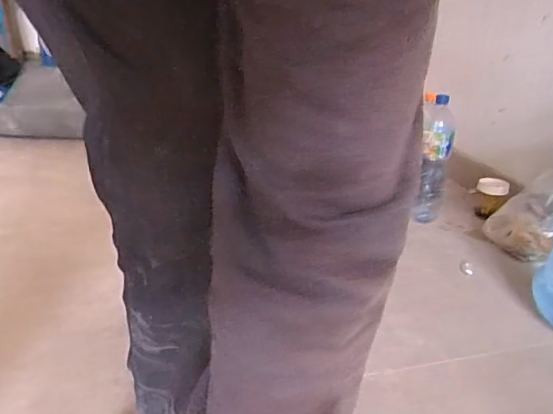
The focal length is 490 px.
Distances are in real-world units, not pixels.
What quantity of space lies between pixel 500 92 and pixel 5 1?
7.456ft

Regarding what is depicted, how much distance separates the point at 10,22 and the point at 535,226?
7.841 feet

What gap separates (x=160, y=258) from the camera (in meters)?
0.308

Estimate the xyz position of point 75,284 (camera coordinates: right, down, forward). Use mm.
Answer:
(-395, 160, 1031)

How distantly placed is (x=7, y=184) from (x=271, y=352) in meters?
1.506

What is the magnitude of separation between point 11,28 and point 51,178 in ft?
4.068

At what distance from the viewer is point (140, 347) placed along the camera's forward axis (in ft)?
1.209

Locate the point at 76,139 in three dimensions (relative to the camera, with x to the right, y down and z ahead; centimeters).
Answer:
(-61.9, -20.7, 166.0)

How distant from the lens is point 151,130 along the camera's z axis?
26.0 centimetres

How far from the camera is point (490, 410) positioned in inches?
24.53

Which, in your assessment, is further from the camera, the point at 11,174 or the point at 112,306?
the point at 11,174

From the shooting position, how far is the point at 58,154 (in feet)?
5.243

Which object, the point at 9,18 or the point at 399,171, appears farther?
the point at 9,18

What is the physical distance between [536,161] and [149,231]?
1105mm

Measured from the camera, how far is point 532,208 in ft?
3.591

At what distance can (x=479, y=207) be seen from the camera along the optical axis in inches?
48.67

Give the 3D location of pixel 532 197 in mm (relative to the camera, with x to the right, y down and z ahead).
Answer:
(610, -23, 1099)

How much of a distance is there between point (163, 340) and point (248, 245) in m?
0.172

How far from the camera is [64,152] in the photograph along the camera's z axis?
63.14 inches

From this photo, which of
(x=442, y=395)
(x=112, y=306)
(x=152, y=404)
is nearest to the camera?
(x=152, y=404)

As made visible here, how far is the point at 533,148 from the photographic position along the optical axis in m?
1.161

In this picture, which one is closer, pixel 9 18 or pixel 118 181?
pixel 118 181

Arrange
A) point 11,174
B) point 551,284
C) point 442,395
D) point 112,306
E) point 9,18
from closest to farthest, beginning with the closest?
point 442,395
point 551,284
point 112,306
point 11,174
point 9,18
